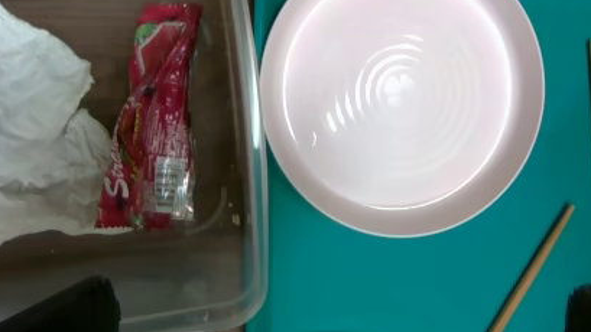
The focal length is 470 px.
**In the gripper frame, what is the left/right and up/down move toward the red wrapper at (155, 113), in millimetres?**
Aligning the claw with the red wrapper at (155, 113) in the gripper's own frame takes 107 mm left and 33 mm down.

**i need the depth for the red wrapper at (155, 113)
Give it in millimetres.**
Along the camera's viewing axis, the red wrapper at (155, 113) is 266 mm out.

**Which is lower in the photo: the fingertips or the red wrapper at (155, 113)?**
The fingertips are lower in the photo.

